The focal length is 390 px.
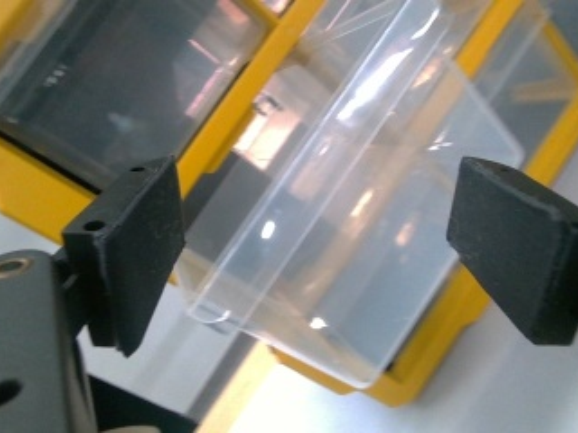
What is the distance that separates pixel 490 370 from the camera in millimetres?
233

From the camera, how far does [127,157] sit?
0.188 metres

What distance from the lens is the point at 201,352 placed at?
4.752 ft

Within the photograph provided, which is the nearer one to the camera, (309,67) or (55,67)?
(55,67)

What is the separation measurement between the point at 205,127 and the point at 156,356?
1396mm

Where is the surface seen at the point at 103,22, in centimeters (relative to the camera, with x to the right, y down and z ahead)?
(-8.3, -8.7, 17.4)

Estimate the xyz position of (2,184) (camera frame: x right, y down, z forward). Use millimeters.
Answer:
(-115, -13, 157)

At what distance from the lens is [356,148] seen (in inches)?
4.56

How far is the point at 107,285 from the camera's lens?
76 millimetres

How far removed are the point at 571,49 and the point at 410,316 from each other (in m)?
0.230

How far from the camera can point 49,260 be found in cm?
7.2

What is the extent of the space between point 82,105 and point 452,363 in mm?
261

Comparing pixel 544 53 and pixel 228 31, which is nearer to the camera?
pixel 228 31

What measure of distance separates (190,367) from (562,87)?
1.455 m

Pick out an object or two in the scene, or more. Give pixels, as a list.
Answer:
- clear drawer (351, 224)

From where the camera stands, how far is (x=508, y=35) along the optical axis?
234 mm

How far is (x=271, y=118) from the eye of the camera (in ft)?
0.663

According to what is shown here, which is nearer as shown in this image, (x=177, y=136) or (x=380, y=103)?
(x=380, y=103)
